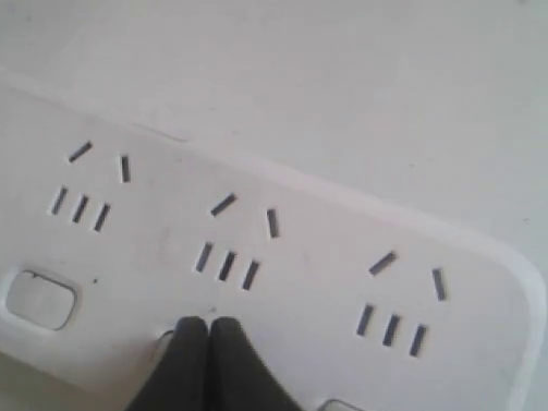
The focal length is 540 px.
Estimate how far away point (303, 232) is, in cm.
11.9
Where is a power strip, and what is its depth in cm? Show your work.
Position in the image: (52, 233)
Edges: (128, 380), (211, 148)
Apparent size = sqrt((211 - 128)^2 + (380 - 148)^2) = 246 px
Real size: about 5.5 cm
Distance from the camera = focal length * real size / apparent size = 540 * 5.5 / 246 = 12.1 cm
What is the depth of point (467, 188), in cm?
16.8
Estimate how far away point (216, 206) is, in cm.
12.1
